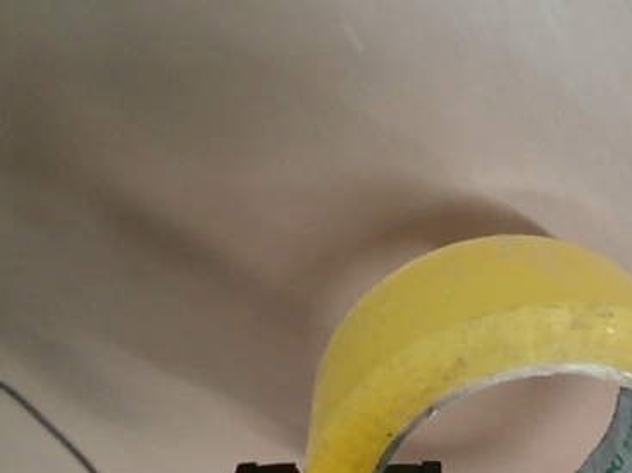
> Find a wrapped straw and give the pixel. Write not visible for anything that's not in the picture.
not visible
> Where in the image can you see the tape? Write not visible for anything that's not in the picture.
(545, 313)
